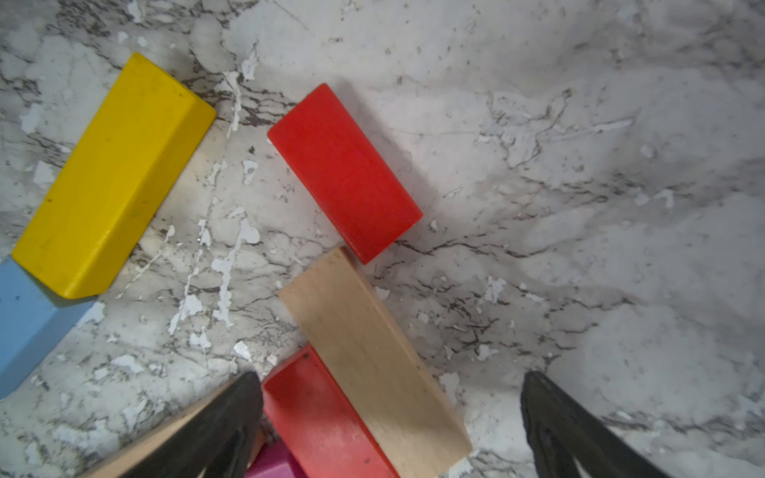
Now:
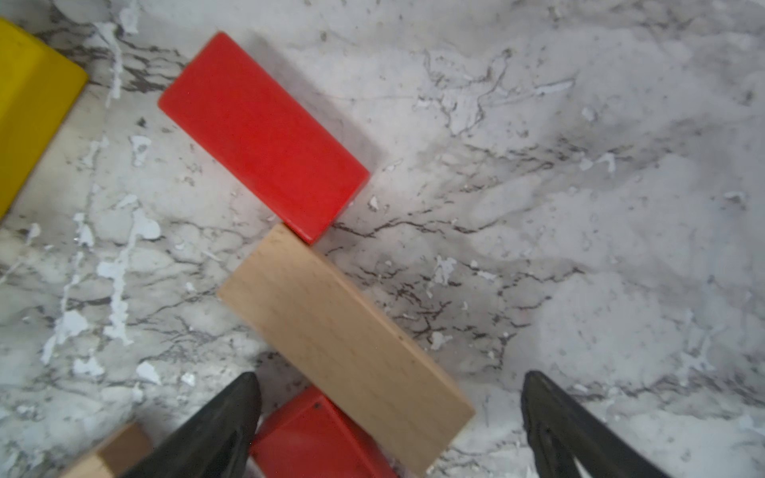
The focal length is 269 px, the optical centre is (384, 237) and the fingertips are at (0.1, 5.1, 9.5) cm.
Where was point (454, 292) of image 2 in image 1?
[502, 310]
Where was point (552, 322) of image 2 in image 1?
[597, 348]
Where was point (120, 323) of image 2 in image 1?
[225, 308]
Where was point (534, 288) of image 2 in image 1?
[581, 314]
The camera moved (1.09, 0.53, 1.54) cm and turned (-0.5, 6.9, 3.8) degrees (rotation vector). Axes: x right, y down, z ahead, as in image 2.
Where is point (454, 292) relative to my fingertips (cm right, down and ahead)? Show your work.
Same point in image 1: (502, 310)
Lens distortion: small
Corrected for the turn = (502, 310) rotated by (0.5, -6.9, -3.8) degrees = (469, 298)
Disparity in x = 469 - 454 = 15 px
Pixels from centre = 469 - 384 = 85 px
Depth = (focal length * move right - pixels from centre * move ahead) / disparity = (269 * 1.09 - 85 * 1.54) / 15 = (293.21 - 130.9) / 15 = 162.31 / 15 = 10.8 cm
Right of the camera = (x - centre x) * depth / focal length = (454 - 384) * 10.8 / 269 = 2.8 cm
Down from the camera = (y - centre y) * depth / focal length = (292 - 237) * 10.8 / 269 = 2.2 cm
From the fingertips = (right, down, depth) - fingertips = (2.8, 2.2, 10.8) - (0.1, 5.1, 9.5) = (2.7, -2.9, 1.3) cm
Between the fingers? no
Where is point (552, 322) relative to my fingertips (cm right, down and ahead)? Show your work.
Same point in image 1: (597, 348)
Lens distortion: small
Corrected for the turn = (597, 348) rotated by (0.5, -6.9, -3.8) degrees = (554, 324)
Disparity in x = 554 - 552 = 2 px, too small to triangulate
Estimated depth ≈ 10.9 cm
Right of the camera ≈ 6.8 cm
Down from the camera ≈ 3.2 cm
From the fingertips = (right, down, depth) - fingertips = (6.8, 3.2, 10.9) - (0.1, 5.1, 9.5) = (6.7, -1.9, 1.4) cm
Between the fingers? no
